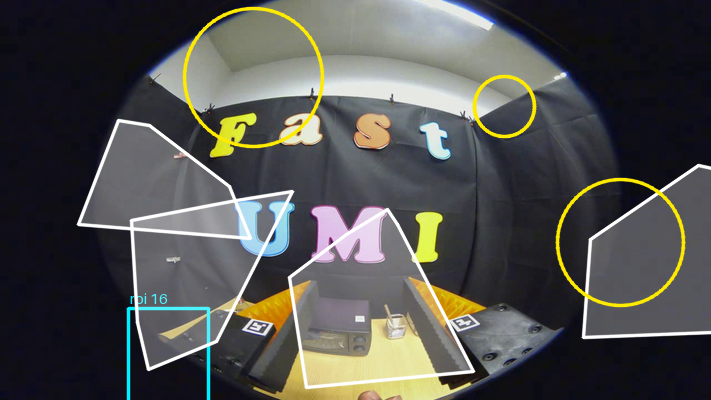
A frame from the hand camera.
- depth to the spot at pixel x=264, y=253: 73.7 cm
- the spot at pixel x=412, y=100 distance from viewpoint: 90.1 cm
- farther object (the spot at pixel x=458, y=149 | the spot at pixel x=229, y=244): The spot at pixel x=458, y=149
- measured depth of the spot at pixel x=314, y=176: 78.3 cm
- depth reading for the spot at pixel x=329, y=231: 77.2 cm
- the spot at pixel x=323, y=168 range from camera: 78.8 cm
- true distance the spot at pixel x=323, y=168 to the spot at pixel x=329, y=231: 32.7 cm
